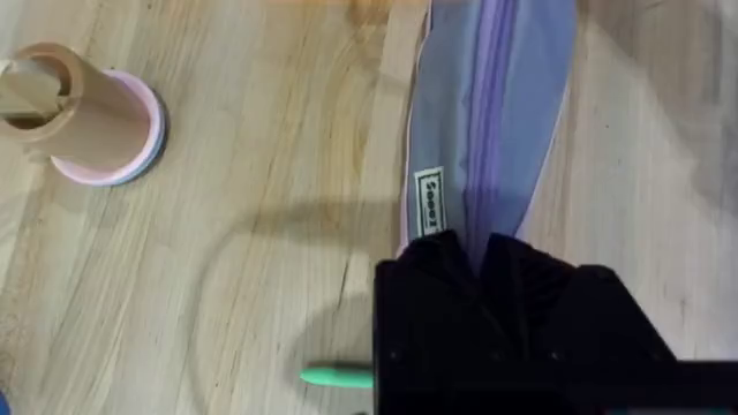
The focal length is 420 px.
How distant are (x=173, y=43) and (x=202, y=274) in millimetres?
170

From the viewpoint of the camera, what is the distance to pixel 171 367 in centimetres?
27.0

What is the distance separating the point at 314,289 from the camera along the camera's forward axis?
0.895 ft

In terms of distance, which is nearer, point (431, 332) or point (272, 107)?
point (431, 332)

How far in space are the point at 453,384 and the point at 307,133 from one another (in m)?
0.224

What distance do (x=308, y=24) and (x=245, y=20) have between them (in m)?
0.047

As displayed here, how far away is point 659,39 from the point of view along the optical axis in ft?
0.943

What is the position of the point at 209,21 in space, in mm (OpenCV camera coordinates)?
(-114, -139, 307)

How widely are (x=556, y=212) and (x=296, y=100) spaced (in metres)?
0.190

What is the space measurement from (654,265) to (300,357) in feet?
0.758

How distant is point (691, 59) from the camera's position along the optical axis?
0.932ft

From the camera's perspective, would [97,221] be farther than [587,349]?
Yes

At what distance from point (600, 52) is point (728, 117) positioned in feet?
0.301

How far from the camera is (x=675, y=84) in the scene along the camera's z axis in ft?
0.925

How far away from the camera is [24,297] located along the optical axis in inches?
11.10

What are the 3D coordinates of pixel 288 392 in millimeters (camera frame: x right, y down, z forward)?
(-48, 114, 264)

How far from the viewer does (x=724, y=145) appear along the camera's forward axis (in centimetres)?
27.4

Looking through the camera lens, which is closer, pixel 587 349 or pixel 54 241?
pixel 587 349

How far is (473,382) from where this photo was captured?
0.096 meters

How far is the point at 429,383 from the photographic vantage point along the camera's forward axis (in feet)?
0.320

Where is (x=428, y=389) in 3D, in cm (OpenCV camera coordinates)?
(1.4, 4.1, 9.6)
